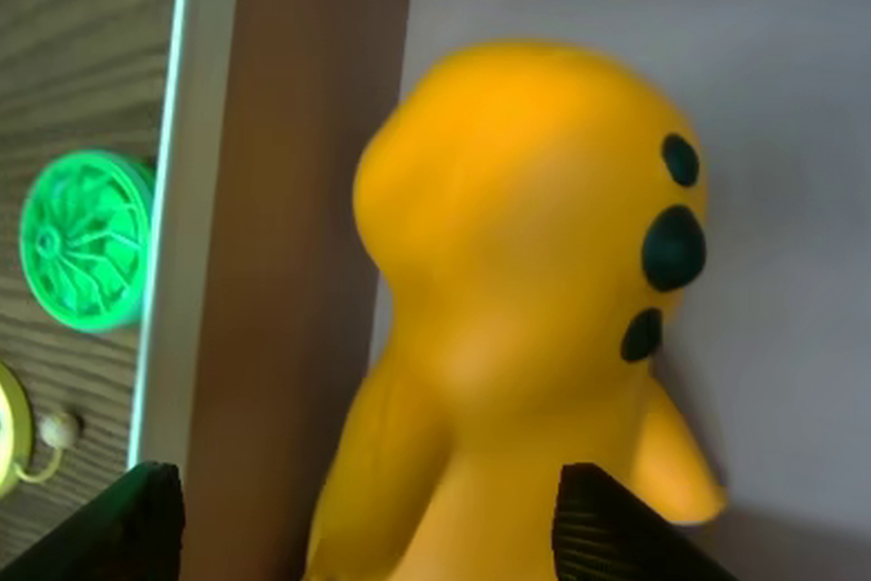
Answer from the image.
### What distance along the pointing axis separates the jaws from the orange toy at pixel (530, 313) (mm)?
roughly 30 mm

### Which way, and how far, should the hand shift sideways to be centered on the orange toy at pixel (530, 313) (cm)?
2.8 cm to the right

